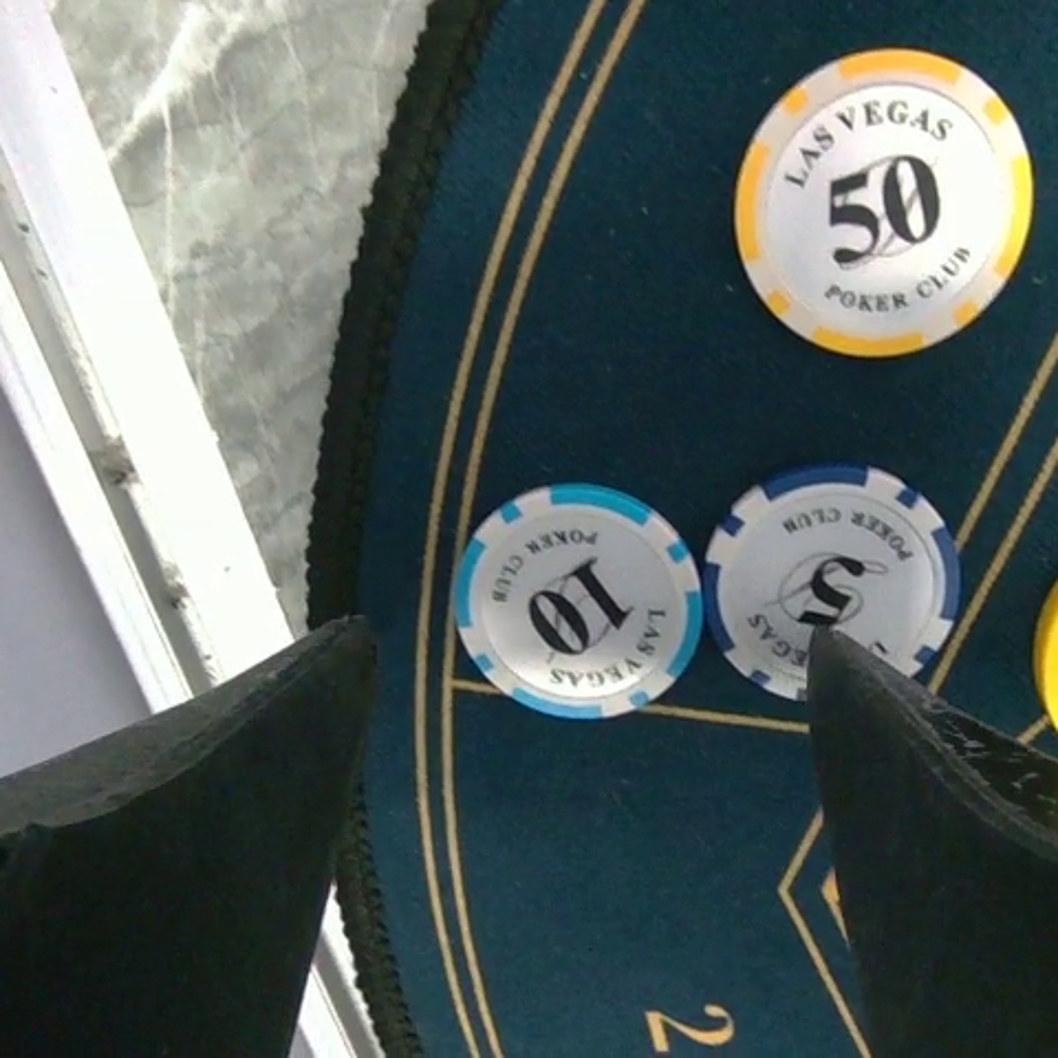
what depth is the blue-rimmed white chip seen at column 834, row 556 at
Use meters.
0.149 meters
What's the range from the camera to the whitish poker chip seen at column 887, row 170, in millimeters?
131 millimeters
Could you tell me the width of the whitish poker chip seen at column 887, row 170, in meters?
0.041 meters
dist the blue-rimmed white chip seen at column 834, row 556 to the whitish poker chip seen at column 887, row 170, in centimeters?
5.7 centimeters
